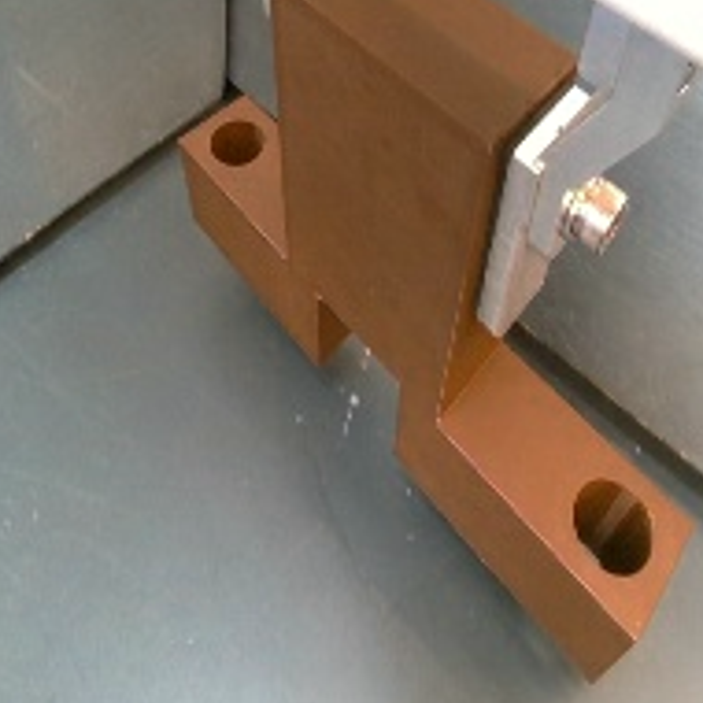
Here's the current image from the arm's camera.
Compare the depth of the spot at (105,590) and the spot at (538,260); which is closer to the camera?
the spot at (538,260)
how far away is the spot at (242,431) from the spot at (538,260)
About 11.7 cm, straight-line.
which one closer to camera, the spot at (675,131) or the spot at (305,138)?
Looks like the spot at (305,138).
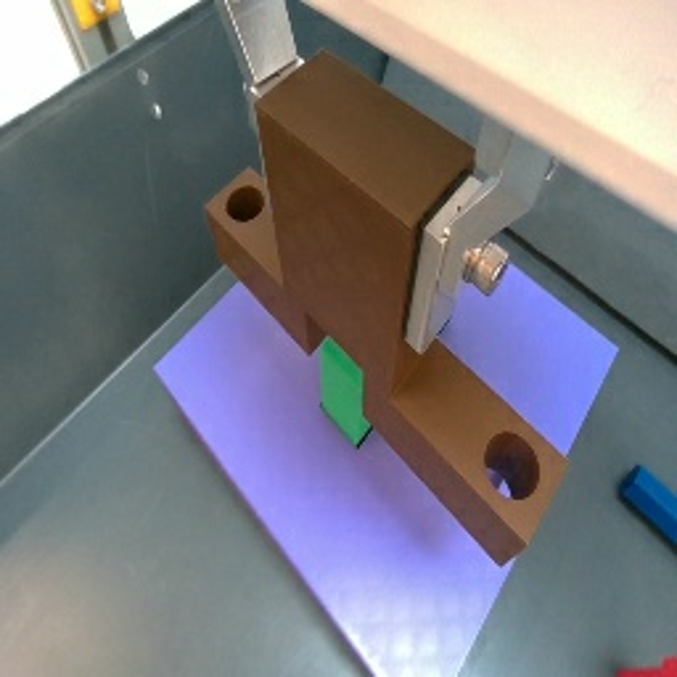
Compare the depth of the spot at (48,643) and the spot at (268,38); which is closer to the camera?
the spot at (268,38)
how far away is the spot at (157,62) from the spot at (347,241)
About 24.5 cm, straight-line.
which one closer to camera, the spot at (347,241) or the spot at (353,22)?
Looks like the spot at (353,22).
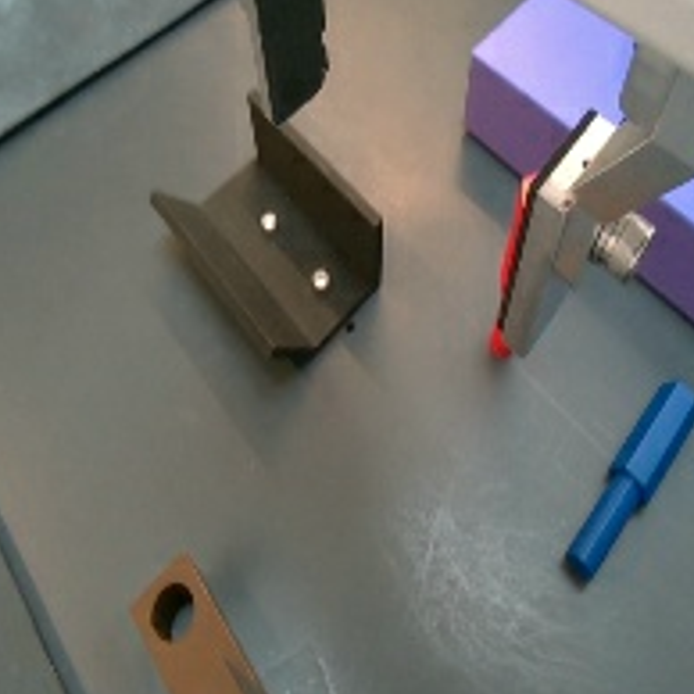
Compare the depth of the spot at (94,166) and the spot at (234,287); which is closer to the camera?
the spot at (234,287)
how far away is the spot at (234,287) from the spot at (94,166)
About 16.9 cm, straight-line.
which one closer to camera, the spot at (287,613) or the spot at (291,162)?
Looks like the spot at (287,613).
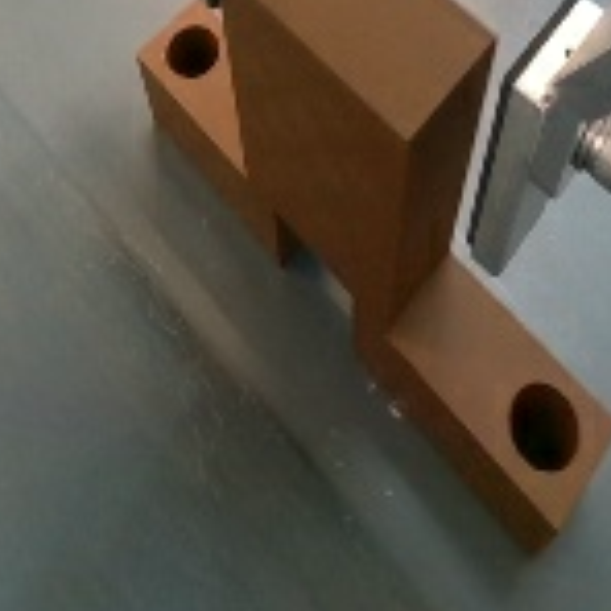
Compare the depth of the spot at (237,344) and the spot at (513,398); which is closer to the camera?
the spot at (513,398)
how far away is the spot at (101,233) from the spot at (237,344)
About 5.5 cm, straight-line.
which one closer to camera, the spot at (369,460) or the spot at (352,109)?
Looks like the spot at (352,109).
